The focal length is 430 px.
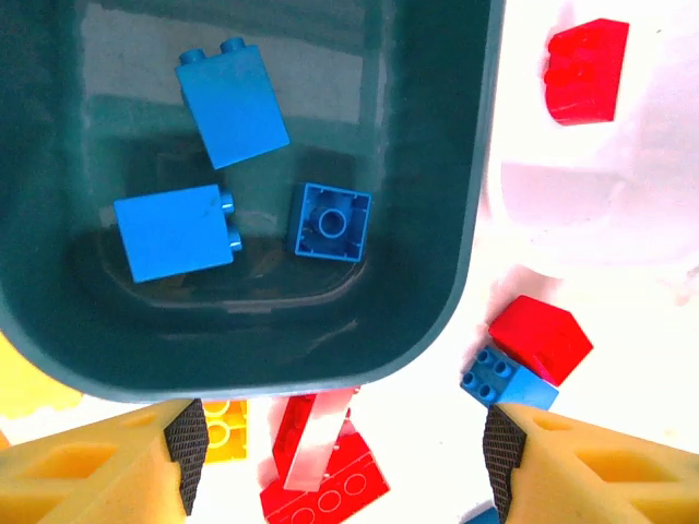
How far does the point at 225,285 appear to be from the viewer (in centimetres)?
20.5

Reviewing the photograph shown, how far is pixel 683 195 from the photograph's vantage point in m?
0.242

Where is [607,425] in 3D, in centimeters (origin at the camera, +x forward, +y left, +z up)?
(32.1, -20.1, -12.1)

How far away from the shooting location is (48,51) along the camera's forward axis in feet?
0.495

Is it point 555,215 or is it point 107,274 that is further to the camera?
point 555,215

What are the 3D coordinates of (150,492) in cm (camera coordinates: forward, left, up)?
(6.9, 3.1, -3.7)

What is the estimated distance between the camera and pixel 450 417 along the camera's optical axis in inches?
10.64

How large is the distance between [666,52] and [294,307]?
26.2 cm

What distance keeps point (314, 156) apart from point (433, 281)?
0.083 meters

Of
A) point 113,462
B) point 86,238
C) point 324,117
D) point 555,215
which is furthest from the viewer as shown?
point 555,215

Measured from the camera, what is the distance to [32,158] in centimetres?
14.1

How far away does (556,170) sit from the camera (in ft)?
0.839

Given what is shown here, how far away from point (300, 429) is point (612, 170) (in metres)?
0.244

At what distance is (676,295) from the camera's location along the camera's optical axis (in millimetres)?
317

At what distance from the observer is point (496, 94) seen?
163 millimetres

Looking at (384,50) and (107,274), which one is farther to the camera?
(384,50)

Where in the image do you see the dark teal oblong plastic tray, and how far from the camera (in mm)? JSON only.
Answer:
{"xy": [464, 197], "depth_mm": 168}

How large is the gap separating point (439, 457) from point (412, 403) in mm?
48
